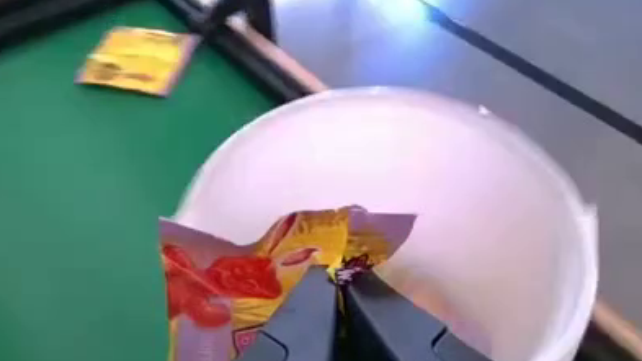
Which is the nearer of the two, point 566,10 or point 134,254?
point 134,254

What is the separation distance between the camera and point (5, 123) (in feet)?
1.340

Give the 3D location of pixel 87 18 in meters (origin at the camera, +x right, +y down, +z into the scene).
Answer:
(-0.228, -0.158, 0.509)

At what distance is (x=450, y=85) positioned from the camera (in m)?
1.846

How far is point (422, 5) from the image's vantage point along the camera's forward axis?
219.3cm

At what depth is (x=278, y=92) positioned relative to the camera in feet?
1.351

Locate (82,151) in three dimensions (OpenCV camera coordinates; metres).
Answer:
(-0.178, -0.022, 0.387)

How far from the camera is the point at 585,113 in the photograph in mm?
1746

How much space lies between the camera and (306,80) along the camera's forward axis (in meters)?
0.416

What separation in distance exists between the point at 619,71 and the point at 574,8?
0.406 metres

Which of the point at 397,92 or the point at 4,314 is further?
the point at 4,314

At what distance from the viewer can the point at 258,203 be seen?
0.755ft

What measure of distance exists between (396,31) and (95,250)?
1.897 m

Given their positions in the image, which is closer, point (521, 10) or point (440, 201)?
point (440, 201)

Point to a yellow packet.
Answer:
(258,281)

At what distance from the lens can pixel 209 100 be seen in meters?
0.424

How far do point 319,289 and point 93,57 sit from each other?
43.7 centimetres

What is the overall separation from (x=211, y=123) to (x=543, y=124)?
60.21 inches
